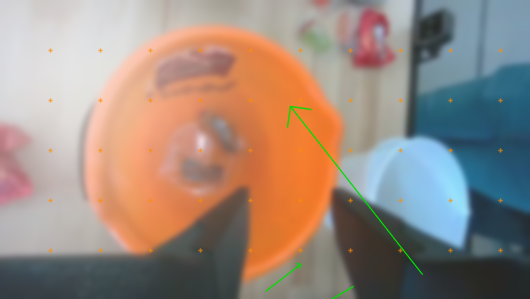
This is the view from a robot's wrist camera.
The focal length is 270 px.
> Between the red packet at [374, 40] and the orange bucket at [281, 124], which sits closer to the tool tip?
The orange bucket
